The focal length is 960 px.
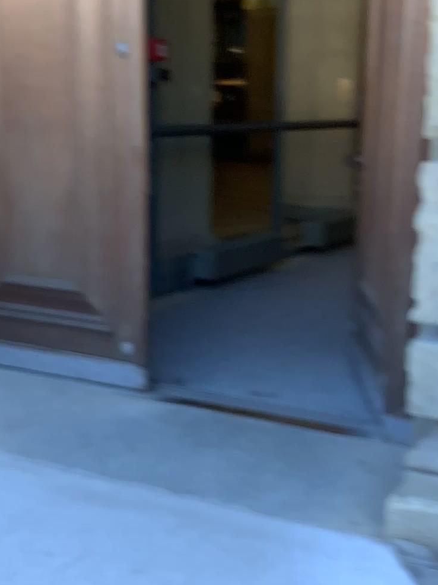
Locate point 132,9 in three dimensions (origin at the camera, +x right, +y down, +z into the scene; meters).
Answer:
(-0.36, -1.16, 4.01)

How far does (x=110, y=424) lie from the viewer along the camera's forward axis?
151 inches

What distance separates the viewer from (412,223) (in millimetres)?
2896

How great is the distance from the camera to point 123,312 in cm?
425

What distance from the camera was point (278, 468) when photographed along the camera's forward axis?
338 centimetres

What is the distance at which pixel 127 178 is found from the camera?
13.5 feet

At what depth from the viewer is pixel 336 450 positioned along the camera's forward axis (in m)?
3.59

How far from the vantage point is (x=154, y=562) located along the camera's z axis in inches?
108

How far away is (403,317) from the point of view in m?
3.30

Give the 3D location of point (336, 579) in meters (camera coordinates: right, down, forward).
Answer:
(0.33, 0.80, 2.64)

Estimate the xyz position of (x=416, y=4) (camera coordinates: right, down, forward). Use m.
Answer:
(0.64, -0.92, 3.18)

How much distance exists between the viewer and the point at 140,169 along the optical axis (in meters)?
4.17
